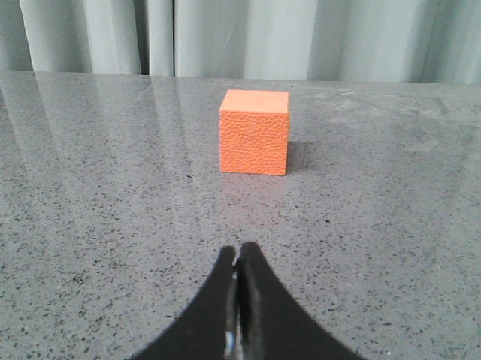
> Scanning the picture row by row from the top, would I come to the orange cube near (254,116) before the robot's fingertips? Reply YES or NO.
YES
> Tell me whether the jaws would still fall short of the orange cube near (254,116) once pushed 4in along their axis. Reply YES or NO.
YES
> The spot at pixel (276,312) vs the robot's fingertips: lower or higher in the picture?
lower
